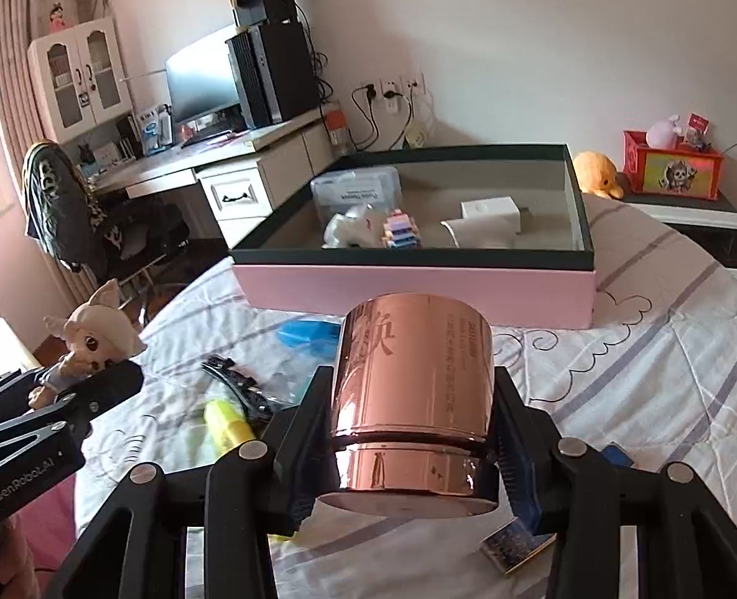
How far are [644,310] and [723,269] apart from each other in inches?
4.42

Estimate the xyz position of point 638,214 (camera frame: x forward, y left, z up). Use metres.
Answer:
(0.313, -0.272, 0.085)

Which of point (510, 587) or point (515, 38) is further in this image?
point (515, 38)

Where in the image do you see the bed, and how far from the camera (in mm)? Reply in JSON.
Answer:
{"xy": [665, 354], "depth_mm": 183}

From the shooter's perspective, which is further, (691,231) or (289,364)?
(691,231)

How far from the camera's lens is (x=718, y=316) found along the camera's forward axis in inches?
7.31

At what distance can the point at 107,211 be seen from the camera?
1.478 meters

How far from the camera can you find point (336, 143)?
1.386 m

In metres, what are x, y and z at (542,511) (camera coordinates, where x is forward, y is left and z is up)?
(0.060, -0.032, -0.041)

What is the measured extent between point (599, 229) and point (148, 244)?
6.013 ft

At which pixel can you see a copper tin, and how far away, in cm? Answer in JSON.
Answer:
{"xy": [413, 397], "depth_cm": 8.2}

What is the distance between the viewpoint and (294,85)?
121.3 centimetres

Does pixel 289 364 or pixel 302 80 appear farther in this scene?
pixel 302 80

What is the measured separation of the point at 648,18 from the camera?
0.741 metres

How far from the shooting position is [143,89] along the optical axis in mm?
1766

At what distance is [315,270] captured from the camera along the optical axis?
0.280 meters

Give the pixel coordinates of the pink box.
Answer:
[417, 285]

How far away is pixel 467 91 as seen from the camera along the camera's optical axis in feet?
3.909

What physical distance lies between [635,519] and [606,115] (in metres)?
1.409

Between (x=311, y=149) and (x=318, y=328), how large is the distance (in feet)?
3.881
